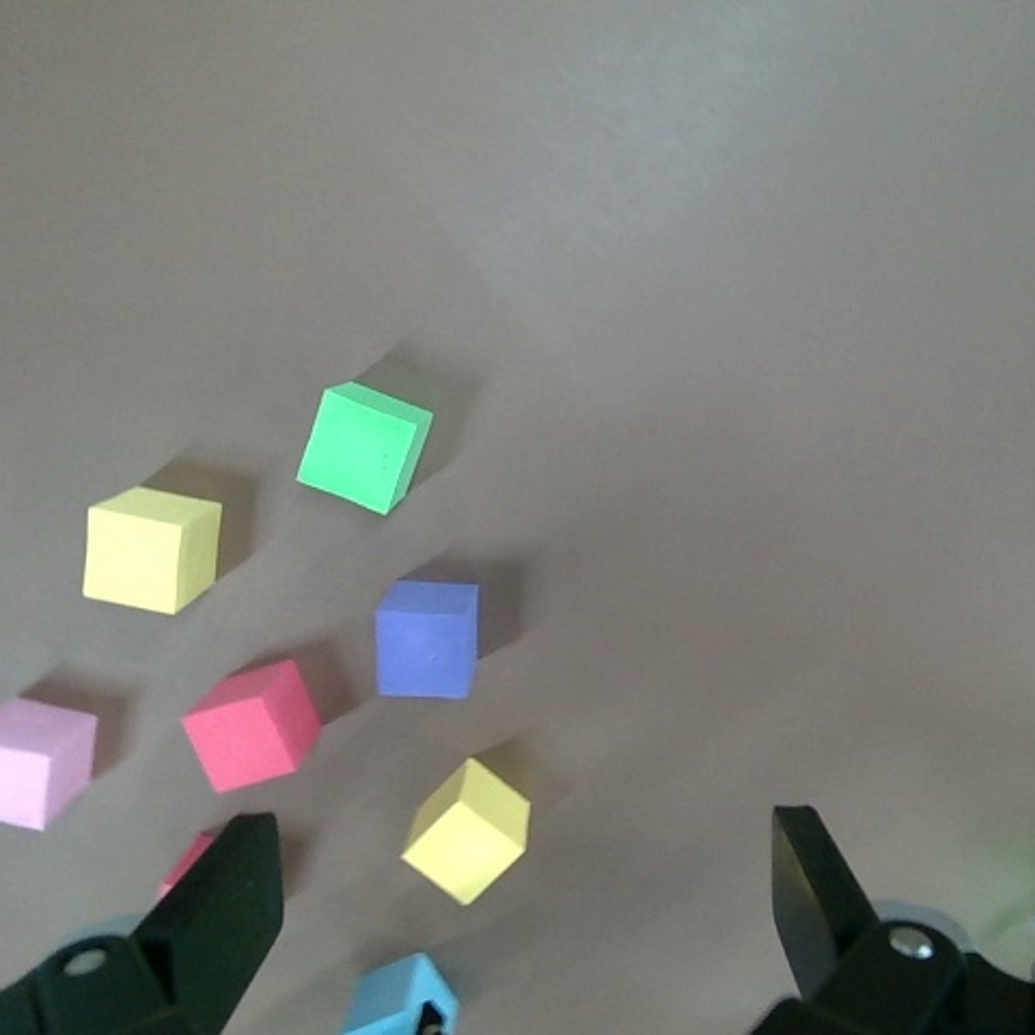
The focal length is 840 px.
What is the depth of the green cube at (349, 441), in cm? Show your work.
Real size ≈ 6.5 cm
Opposite edges: (313, 427), (414, 466)
Size in the image = √((414 - 313)² + (466 - 427)²) = 108 px
Distance from the camera = focal length · real size / size in the image = 840 · 6.5 / 108 = 50.6 cm
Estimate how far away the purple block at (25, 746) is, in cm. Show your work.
Real size ≈ 8.4 cm
Opposite edges: (9, 822), (35, 702)
Size in the image = √((35 - 9)² + (822 - 702)²) = 123 px
Distance from the camera = focal length · real size / size in the image = 840 · 8.4 / 123 = 57.4 cm
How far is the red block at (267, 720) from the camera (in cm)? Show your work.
Real size ≈ 8.2 cm
Opposite edges: (197, 751), (311, 702)
Size in the image = √((311 - 197)² + (751 - 702)²) = 124 px
Distance from the camera = focal length · real size / size in the image = 840 · 8.2 / 124 = 55.5 cm
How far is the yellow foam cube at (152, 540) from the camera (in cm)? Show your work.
Real size ≈ 7.8 cm
Opposite edges: (145, 609), (157, 493)
Size in the image = √((157 - 145)² + (609 - 493)²) = 117 px
Distance from the camera = focal length · real size / size in the image = 840 · 7.8 / 117 = 56.0 cm
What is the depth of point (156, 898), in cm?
66.7
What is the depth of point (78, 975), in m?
0.100
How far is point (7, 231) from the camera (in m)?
0.538
